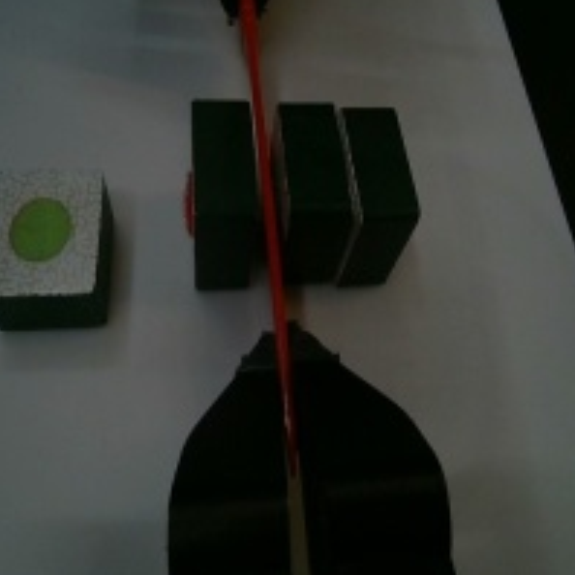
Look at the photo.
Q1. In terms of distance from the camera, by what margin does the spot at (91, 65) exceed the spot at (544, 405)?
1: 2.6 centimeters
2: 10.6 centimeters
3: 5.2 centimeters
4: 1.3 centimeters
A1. 1

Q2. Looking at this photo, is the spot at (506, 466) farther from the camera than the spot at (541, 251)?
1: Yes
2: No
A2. 2

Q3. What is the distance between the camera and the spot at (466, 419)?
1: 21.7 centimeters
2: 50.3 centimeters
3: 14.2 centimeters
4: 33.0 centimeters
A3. 3

